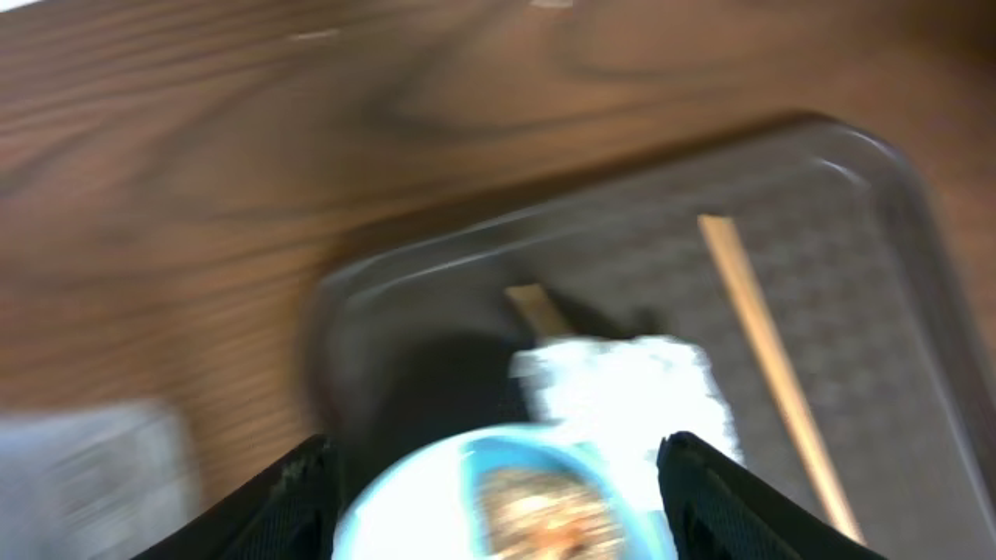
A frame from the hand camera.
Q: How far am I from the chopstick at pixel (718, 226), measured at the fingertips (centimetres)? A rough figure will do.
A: roughly 19 centimetres
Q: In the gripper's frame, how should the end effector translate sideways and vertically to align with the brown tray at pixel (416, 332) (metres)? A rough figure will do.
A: 0.04 metres left; 0.05 metres down
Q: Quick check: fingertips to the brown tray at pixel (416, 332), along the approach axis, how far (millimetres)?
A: roughly 123 millimetres
